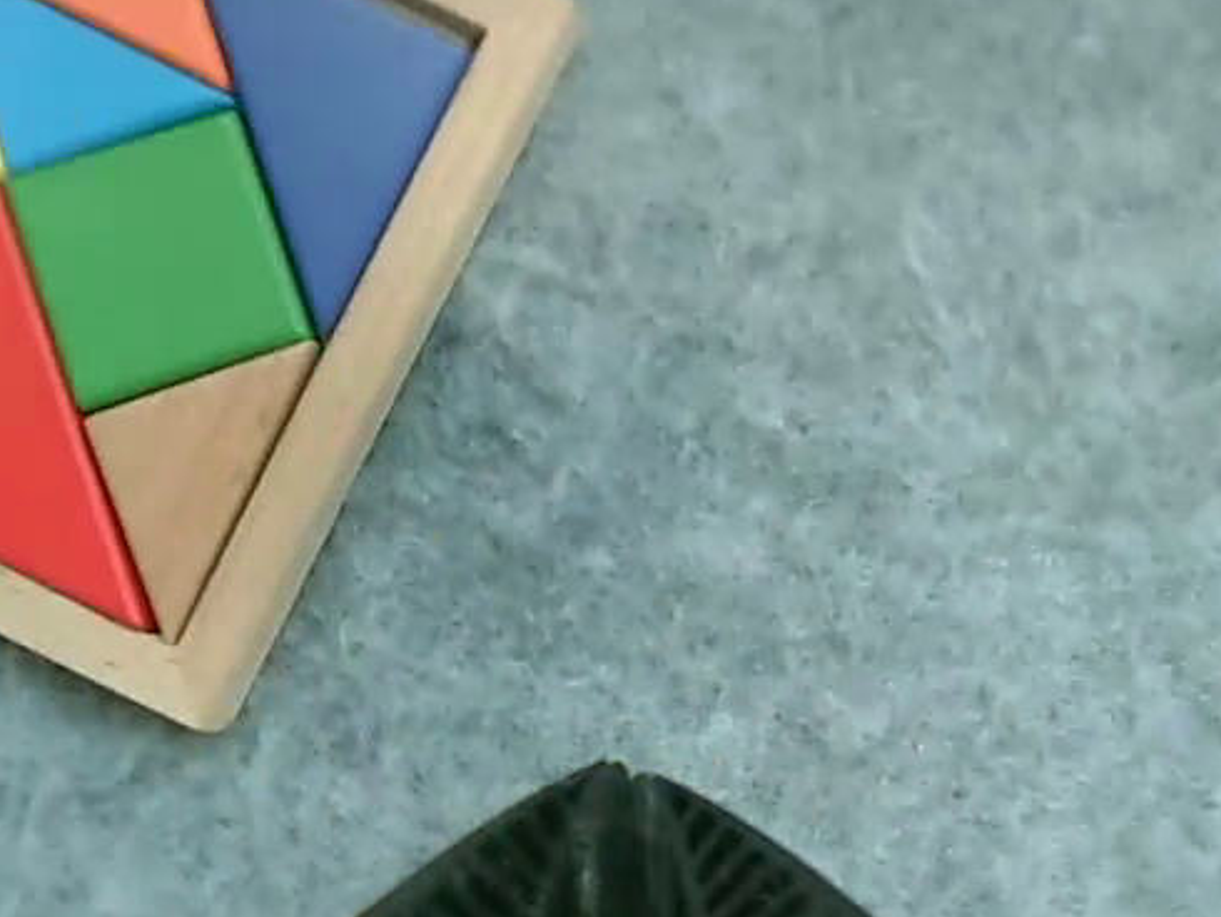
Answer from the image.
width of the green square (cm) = 3.5
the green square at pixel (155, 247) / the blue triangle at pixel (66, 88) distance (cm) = 2.7
